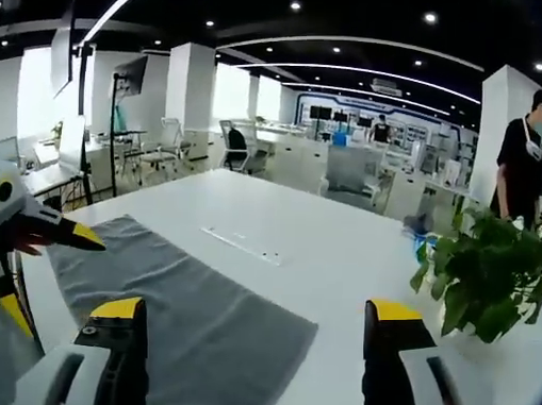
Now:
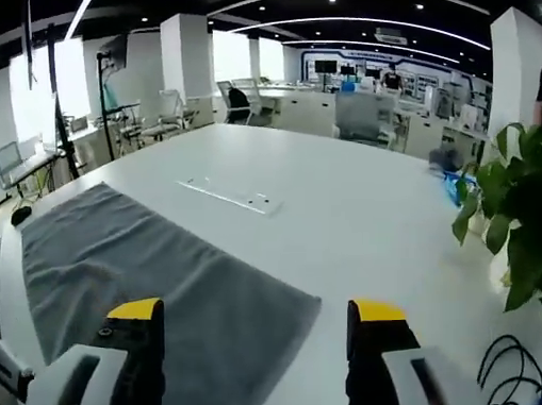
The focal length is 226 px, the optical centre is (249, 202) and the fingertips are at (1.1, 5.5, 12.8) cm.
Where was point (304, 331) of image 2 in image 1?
[304, 350]
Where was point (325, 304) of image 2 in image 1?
[321, 330]
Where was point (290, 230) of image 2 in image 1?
[296, 278]
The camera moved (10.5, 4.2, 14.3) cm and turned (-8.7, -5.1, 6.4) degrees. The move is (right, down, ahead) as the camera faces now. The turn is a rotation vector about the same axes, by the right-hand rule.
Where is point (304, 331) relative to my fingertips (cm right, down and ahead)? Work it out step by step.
Same point in image 1: (304, 350)
Lens distortion: too large to triangulate
Depth ≈ 22.3 cm
Right of the camera ≈ 6.3 cm
Down from the camera ≈ 14.9 cm
Offset = (right, down, depth) − fingertips = (6.3, 14.9, 22.3) − (1.1, 5.5, 12.8) = (5.2, 9.4, 9.5) cm
Between the fingers? no
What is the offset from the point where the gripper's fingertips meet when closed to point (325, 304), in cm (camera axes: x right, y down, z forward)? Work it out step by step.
Same point in image 1: (321, 330)
Lens distortion: too large to triangulate
Depth ≈ 25.1 cm
Right of the camera ≈ 9.5 cm
Down from the camera ≈ 12.9 cm
Offset = (right, down, depth) − fingertips = (9.5, 12.9, 25.1) − (1.1, 5.5, 12.8) = (8.4, 7.4, 12.3) cm
Between the fingers? no
